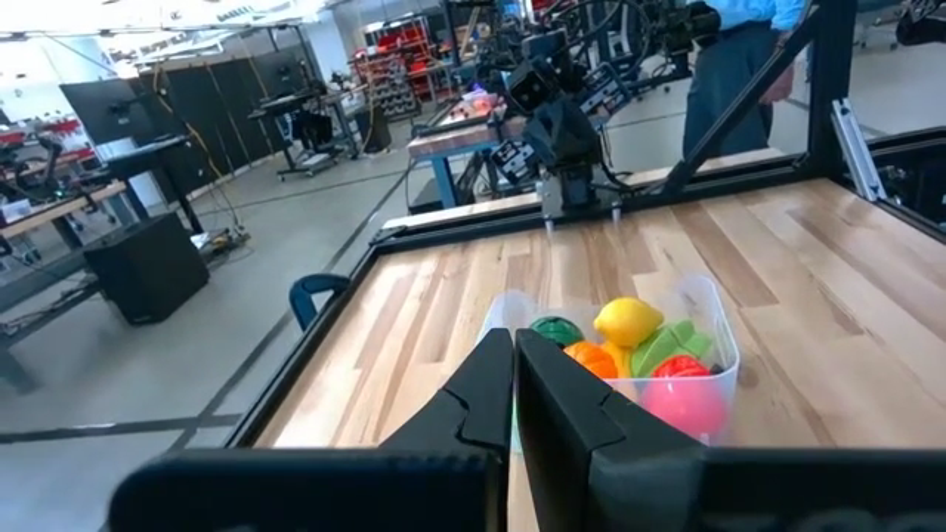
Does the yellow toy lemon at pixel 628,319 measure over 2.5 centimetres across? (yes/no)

yes

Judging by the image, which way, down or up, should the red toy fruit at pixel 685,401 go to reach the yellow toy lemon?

up

